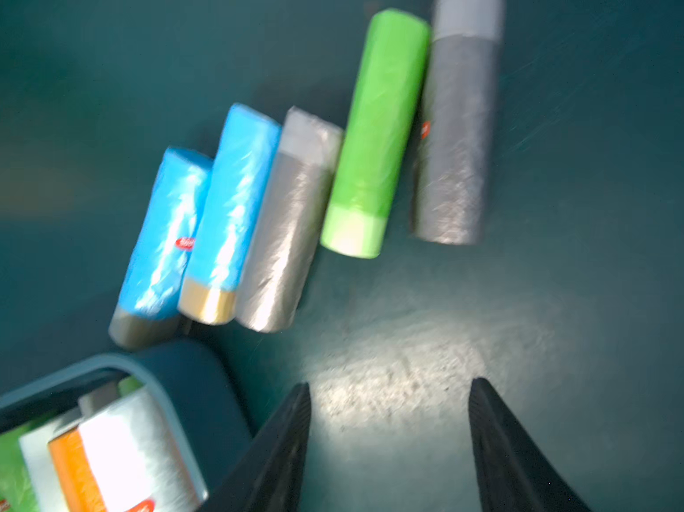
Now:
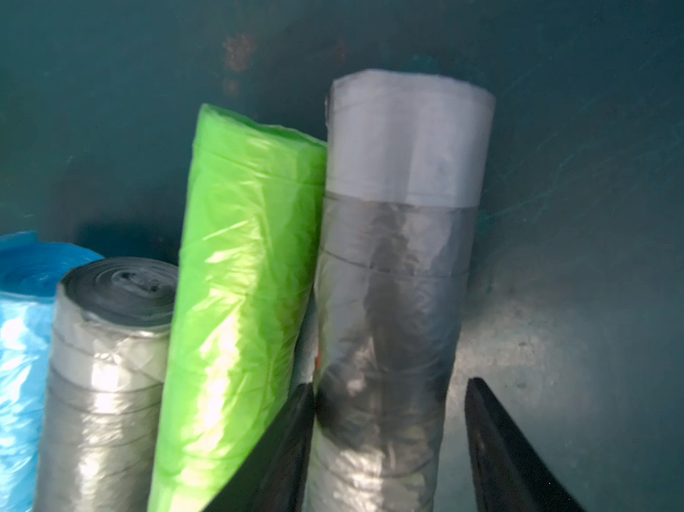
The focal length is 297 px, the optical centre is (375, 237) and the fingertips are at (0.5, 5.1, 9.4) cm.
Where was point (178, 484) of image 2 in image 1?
[350, 205]
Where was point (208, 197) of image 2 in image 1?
[383, 44]
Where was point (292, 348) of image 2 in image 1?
[412, 130]
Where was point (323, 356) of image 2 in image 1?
[431, 121]
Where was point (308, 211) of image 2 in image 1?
[425, 52]
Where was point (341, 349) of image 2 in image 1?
[441, 109]
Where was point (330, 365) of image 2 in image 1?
[434, 120]
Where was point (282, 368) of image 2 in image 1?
[405, 140]
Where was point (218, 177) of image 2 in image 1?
[390, 36]
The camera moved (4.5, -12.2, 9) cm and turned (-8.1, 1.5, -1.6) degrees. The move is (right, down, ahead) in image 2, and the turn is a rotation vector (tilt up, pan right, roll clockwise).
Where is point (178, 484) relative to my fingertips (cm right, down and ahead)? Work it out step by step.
Same point in image 1: (350, 205)
Lens distortion: small
With the camera's turn undone = (350, 205) rotated by (8.1, -1.5, 1.6) degrees = (343, 161)
Shift in y = 161 - 484 = -323 px
Pixels from centre = 161 - 237 = -76 px
Depth = (focal length · move down - pixels from centre · move ahead) / shift = (297 · (-12.2) - (-76) · 9) / (-323) = (-3623.4 - (-684)) / (-323) = -2939.4 / (-323) = 9.1 cm
Right of the camera ≈ -6.1 cm
Down from the camera ≈ 7.1 cm
From the fingertips = (right, down, depth) - fingertips = (-6.1, 7.1, 9.1) - (0.5, 5.1, 9.4) = (-6.6, 2.0, -0.3) cm
Between the fingers? no
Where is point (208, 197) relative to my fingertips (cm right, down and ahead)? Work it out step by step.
Same point in image 1: (383, 44)
Lens distortion: small, but non-square pixels can throw off triangulation
Estimated depth ≈ 8.2 cm
Right of the camera = (x - centre x) · depth / focal length = (208 - 375) · 8.2 / 297 = -4.6 cm
Down from the camera = (y - centre y) · depth / focal length = (197 - 237) · 8.2 / 297 = -1.1 cm
From the fingertips = (right, down, depth) - fingertips = (-4.6, -1.1, 8.2) - (0.5, 5.1, 9.4) = (-5.1, -6.2, -1.2) cm
Between the fingers? no
